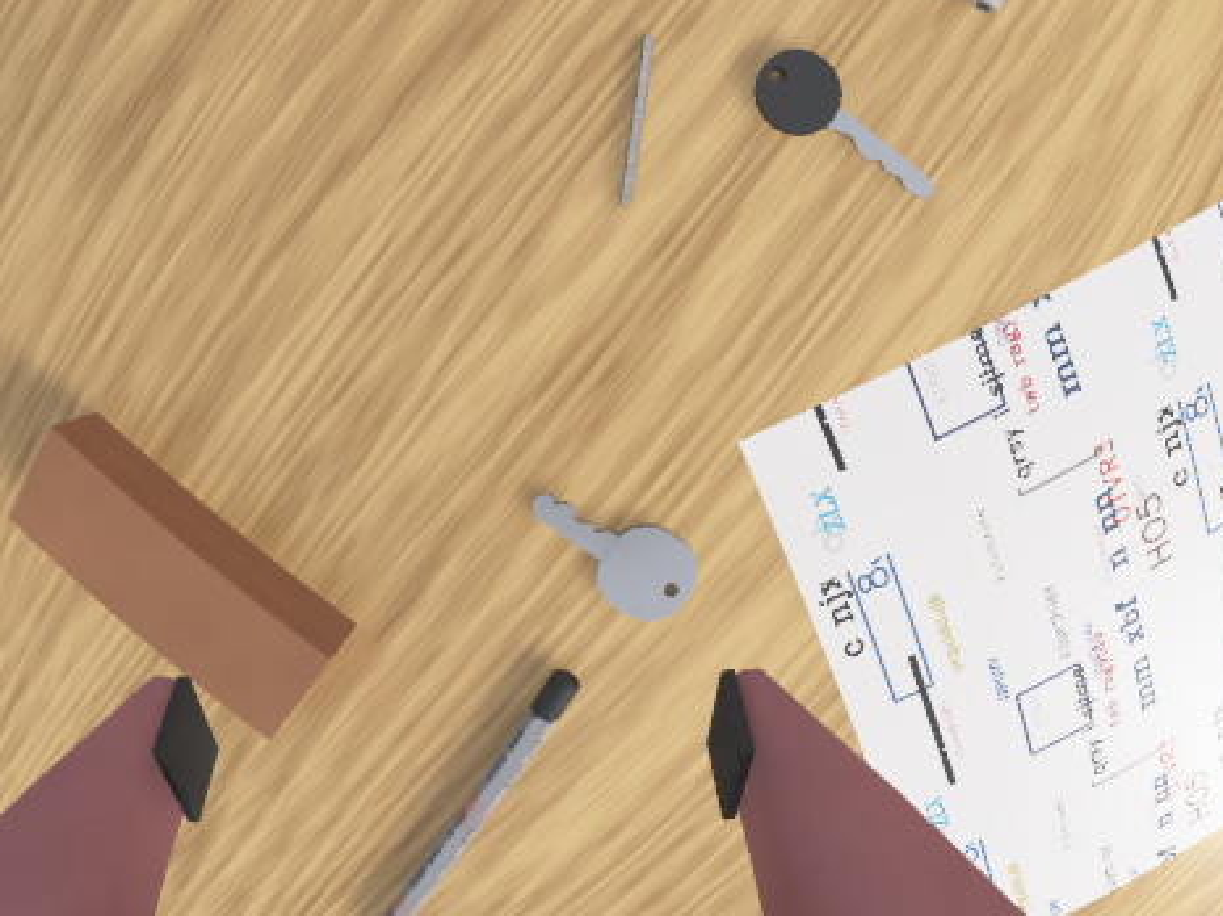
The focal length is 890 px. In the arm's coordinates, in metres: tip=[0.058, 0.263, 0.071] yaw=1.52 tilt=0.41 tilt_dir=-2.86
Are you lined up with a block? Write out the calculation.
Block: pixel (177, 573)
Where the gripper would land: (543, 497)
Error right in the picture ≈ -0.096 m
Error up in the picture ≈ -0.018 m
Picture right, in the arm's axes = (cos(yaw), sin(yaw)) = (cos(1.52), sin(1.52)) = (0.051, 0.999)
Picture up, in the arm's axes = (-sin(yaw), cos(yaw)) = (-0.999, 0.051)
Move = error right * picture right + error up * picture up = -0.096 * (0.051, 0.999) + (-0.018) * (-0.999, 0.051) = (0.013, -0.097) m
Target = tip + move = (0.058, 0.263) + (0.013, -0.097) = (0.071, 0.166) m
Length of the move = sqrt(0.013^2 + (-0.097)^2) = 0.098 m
Lined up (within 0.02 m)? 0.098 >= 0.02, so no
